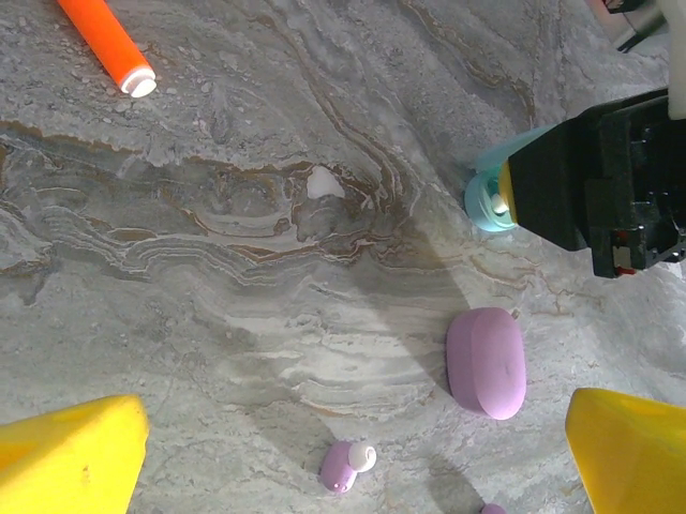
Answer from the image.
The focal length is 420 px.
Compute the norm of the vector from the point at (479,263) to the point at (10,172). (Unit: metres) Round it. Approximately 0.24 metres.
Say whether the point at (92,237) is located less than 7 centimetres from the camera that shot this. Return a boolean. false
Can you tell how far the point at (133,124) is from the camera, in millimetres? About 178 millimetres from the camera.
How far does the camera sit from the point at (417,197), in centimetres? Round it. The camera is 25 centimetres from the point at (417,197).
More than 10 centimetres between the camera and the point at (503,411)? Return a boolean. true
